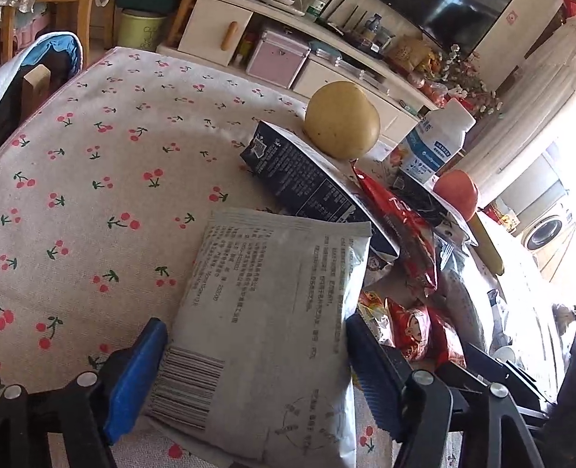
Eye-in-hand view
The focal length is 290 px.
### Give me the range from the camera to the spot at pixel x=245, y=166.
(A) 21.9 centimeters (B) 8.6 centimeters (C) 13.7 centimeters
A

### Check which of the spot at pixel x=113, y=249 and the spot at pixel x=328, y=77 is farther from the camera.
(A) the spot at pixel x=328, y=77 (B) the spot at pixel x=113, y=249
A

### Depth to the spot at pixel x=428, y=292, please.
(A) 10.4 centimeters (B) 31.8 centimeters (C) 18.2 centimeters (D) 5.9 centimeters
C

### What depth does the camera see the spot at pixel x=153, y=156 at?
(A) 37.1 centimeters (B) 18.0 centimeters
B

